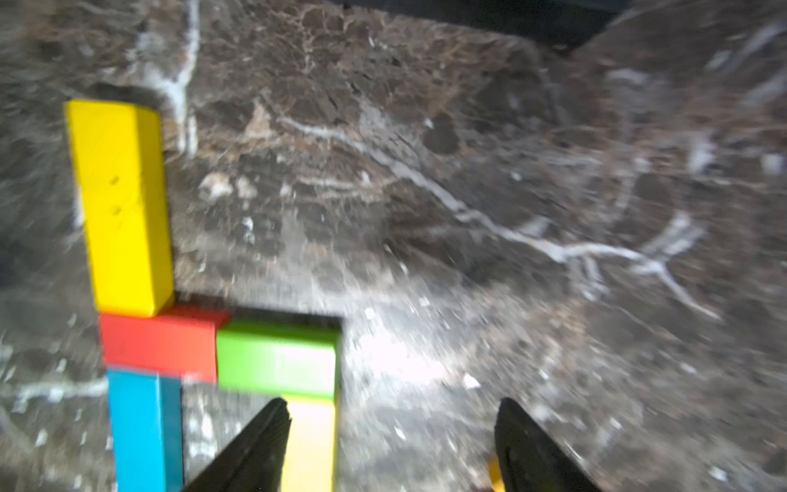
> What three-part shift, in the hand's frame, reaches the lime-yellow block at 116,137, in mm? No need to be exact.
left by 120, up by 75, forward by 64
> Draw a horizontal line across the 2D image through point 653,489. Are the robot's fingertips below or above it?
above
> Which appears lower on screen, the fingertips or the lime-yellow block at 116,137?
the fingertips
